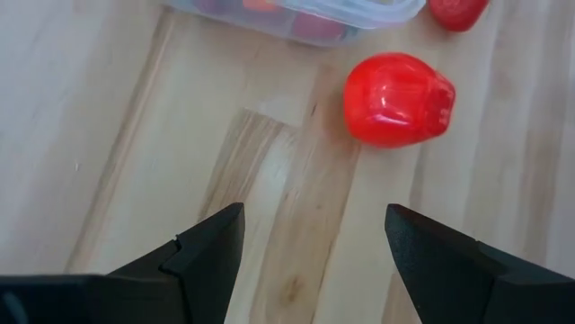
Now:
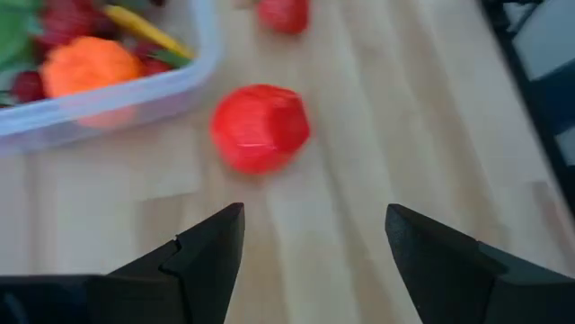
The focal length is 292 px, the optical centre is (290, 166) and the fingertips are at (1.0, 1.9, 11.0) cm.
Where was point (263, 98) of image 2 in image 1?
[427, 76]
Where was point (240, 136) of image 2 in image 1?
[381, 100]
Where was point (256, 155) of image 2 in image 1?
[386, 124]
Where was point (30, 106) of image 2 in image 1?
out of view
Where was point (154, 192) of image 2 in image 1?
[258, 108]
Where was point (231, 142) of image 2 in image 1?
[364, 101]
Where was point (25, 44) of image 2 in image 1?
out of view
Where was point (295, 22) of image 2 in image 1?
[463, 20]
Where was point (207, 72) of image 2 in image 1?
[396, 21]
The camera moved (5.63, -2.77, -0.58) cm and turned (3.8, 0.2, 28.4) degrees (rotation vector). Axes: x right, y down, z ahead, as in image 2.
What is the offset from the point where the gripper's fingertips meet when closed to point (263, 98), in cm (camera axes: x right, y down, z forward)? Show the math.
Same point in image 1: (427, 76)
Lens distortion: small
With the camera's turn undone = (427, 76) rotated by (-3.8, -0.2, -28.4) degrees = (369, 44)
Parallax in x = 369 - 263 = 106 px
Pixels from centre = 369 - 290 = 79 px
Depth = (focal length · move right - pixels from centre · move ahead) / parallax = (292 · 5.63 - 79 · (-0.58)) / 106 = (1643.96 - (-45.82)) / 106 = 1689.78 / 106 = 15.9 cm
Right of the camera = (x - centre x) · depth / focal length = (263 - 290) · 15.9 / 292 = -1.5 cm
Down from the camera = (y - centre y) · depth / focal length = (98 - 166) · 15.9 / 292 = -3.7 cm
Offset = (right, down, depth) - fingertips = (-1.5, -3.7, 15.9) - (1.0, 1.9, 11.0) = (-2.5, -5.6, 4.9) cm
Is that point where the fingertips would close? no
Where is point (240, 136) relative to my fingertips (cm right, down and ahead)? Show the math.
Same point in image 1: (381, 100)
Lens distortion: small
With the camera's turn undone = (381, 100) rotated by (-3.8, -0.2, -28.4) degrees = (341, 85)
Parallax in x = 341 - 240 = 101 px
Pixels from centre = 341 - 290 = 51 px
Depth = (focal length · move right - pixels from centre · move ahead) / parallax = (292 · 5.63 - 51 · (-0.58)) / 101 = (1643.96 - (-29.58)) / 101 = 1673.54 / 101 = 16.6 cm
Right of the camera = (x - centre x) · depth / focal length = (240 - 290) · 16.6 / 292 = -2.8 cm
Down from the camera = (y - centre y) · depth / focal length = (136 - 166) · 16.6 / 292 = -1.7 cm
Offset = (right, down, depth) - fingertips = (-2.8, -1.7, 16.6) - (1.0, 1.9, 11.0) = (-3.8, -3.6, 5.6) cm
Is that point where the fingertips would close? no
